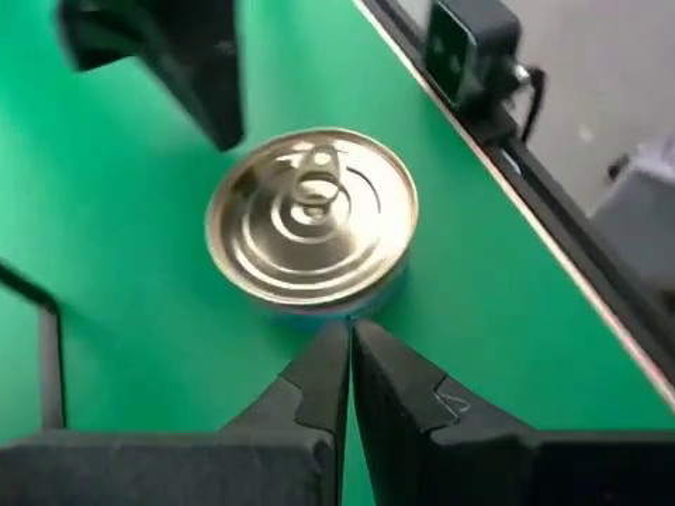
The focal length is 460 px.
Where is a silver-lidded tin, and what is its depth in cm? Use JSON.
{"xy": [314, 205], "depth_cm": 17.9}
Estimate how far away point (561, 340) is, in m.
0.18
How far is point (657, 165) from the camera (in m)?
0.68
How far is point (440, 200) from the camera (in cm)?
22.5
